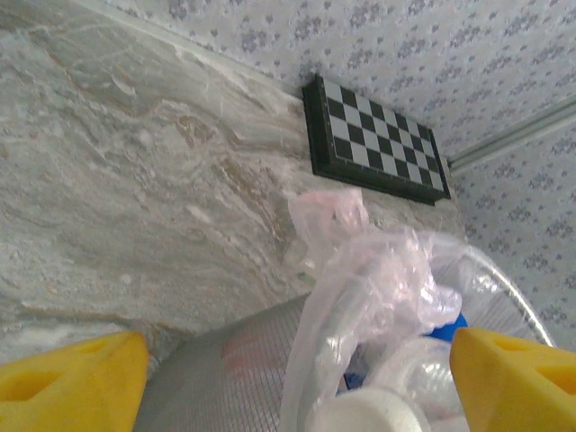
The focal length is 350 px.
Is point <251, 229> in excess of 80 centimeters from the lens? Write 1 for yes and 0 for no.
0
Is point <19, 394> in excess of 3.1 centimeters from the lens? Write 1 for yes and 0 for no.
1
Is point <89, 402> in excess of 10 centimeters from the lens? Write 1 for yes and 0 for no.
0
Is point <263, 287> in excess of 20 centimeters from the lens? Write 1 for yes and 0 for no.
1
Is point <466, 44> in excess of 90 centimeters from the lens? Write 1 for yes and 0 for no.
0
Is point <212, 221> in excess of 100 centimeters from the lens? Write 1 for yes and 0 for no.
0
